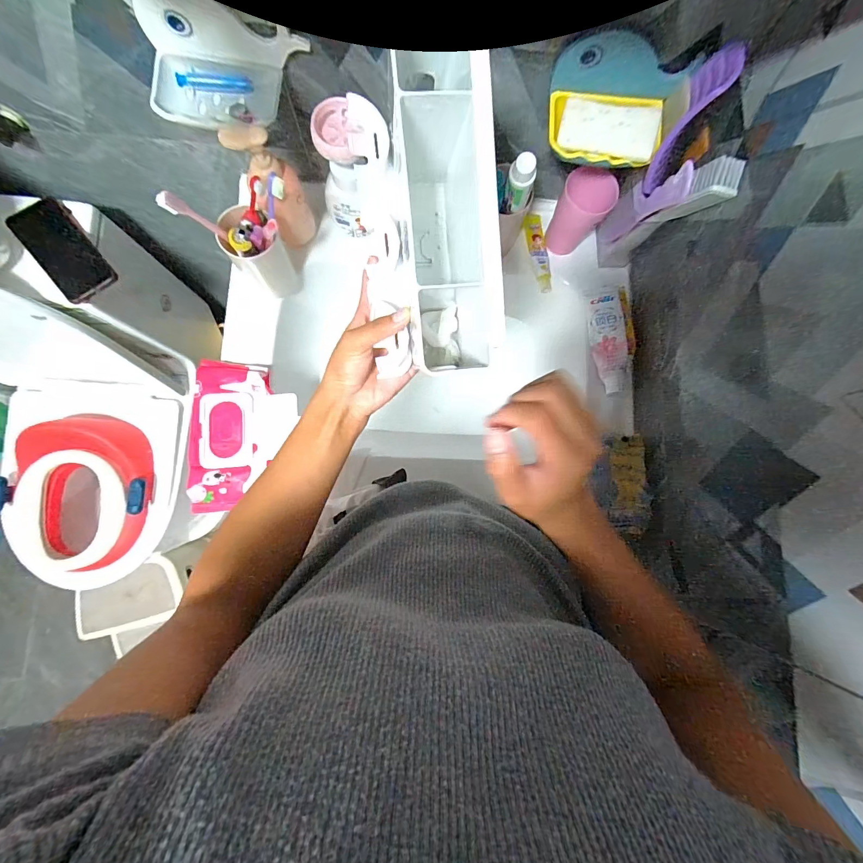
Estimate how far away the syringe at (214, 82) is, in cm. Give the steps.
Edge pixels: (175, 80), (253, 86)
Real size ≈ 8.5 cm
Size in pixels = sqrt((253 - 175)^2 + (86 - 80)^2) = 78 px
Focal length ≈ 380 px
Depth = focal length * real size / size in pixels = 380 * 8.5 / 78 = 41.4 cm
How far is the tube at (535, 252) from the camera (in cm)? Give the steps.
Edge pixels: (530, 213), (545, 292)
Real size ≈ 12.7 cm
Size in pixels = sqrt((545 - 530)^2 + (292 - 213)^2) = 80 px
Depth = focal length * real size / size in pixels = 380 * 12.7 / 80 = 60.3 cm
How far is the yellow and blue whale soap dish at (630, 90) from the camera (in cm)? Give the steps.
Edge pixels: (549, 92), (689, 92)
Real size ≈ 15.0 cm
Size in pixels = 689 - 549 = 140 px
Depth = focal length * real size / size in pixels = 380 * 15.0 / 140 = 40.7 cm
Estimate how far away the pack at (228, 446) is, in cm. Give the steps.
Edge pixels: (236, 364), (216, 512)
Real size ≈ 19.5 cm
Size in pixels = sqrt((236 - 216)^2 + (512 - 364)^2) = 149 px
Depth = focal length * real size / size in pixels = 380 * 19.5 / 149 = 49.7 cm
